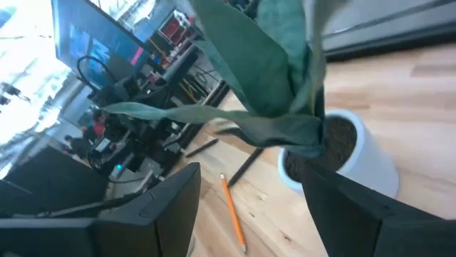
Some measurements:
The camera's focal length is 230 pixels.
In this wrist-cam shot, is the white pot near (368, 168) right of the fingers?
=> Yes
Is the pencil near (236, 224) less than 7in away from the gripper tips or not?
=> No
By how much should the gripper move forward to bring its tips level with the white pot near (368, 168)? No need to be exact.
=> I'd say 8cm.
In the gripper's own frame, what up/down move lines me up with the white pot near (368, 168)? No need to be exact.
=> You'd move 5cm down.
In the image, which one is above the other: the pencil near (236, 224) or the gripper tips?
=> The gripper tips appear above the pencil near (236, 224) in the image.
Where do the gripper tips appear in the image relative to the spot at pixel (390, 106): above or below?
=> The gripper tips appear below the spot at pixel (390, 106) in the image.
